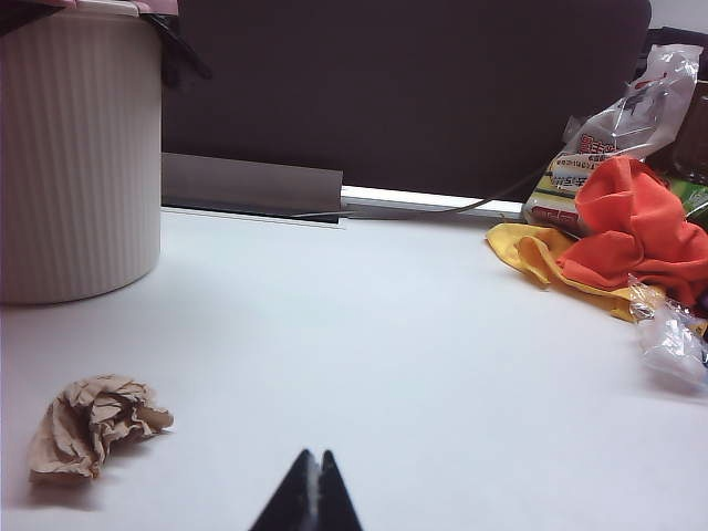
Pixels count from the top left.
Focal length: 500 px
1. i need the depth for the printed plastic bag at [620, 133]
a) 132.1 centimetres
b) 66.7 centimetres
b
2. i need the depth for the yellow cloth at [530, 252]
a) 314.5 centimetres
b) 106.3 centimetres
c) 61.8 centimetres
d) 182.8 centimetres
c
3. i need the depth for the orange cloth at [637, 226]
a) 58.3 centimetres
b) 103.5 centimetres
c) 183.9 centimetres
a
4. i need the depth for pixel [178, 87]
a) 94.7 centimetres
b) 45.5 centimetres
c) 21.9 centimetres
b
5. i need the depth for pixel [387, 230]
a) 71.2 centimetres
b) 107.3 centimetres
a
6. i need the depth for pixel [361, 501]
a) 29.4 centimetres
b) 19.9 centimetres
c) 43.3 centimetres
a
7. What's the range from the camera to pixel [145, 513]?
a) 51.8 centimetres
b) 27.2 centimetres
b
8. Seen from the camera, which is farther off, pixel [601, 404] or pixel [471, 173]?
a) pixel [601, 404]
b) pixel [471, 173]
b
